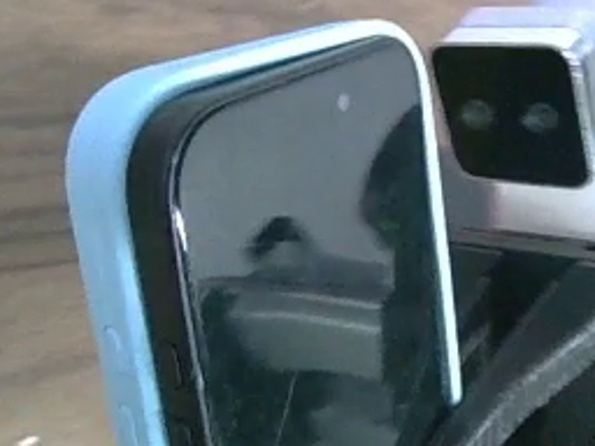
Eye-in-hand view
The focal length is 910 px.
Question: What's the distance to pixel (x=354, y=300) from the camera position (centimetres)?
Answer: 15.7 centimetres.

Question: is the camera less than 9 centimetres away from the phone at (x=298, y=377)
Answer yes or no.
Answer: No.

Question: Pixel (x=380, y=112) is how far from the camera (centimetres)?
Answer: 15.8 centimetres.

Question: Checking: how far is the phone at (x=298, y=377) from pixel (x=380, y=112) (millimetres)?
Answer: 47 millimetres.

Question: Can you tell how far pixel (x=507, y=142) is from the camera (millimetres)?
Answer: 233 millimetres.

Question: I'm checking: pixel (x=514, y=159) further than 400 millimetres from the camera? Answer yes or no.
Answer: No.

